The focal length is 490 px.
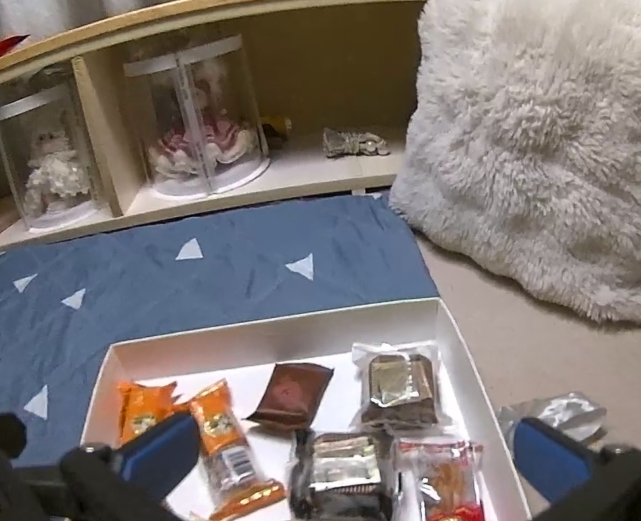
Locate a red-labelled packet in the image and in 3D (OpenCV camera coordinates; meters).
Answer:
(451,512), at (0.085, 0.164, 0.281)

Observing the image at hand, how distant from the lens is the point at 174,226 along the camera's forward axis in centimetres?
64.9

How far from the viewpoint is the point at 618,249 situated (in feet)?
1.383

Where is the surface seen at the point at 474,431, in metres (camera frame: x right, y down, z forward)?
(0.119, 0.132, 0.348)

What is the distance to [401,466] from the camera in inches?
12.78

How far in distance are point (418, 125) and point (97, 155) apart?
0.436 m

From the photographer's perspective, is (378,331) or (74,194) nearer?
(378,331)

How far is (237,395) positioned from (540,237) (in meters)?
0.336

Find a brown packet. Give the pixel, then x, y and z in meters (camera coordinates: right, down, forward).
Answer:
(294, 394), at (-0.023, 0.113, 0.403)

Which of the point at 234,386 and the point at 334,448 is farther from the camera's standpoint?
the point at 234,386

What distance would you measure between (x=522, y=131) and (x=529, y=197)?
6.6 centimetres

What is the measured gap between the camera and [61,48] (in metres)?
0.539

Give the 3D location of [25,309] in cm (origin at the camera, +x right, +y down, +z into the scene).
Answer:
(-37.9, 5.3, 54.0)

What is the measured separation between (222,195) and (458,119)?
35.2 centimetres

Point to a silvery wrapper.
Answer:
(553, 410)

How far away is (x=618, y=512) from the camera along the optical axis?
61mm

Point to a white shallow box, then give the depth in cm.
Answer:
(274,329), 43.6 cm

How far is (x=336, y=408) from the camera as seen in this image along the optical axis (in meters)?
0.399

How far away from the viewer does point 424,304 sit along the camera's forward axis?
433 millimetres

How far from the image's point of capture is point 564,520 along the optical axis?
58 millimetres

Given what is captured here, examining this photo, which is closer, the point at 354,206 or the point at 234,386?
the point at 234,386
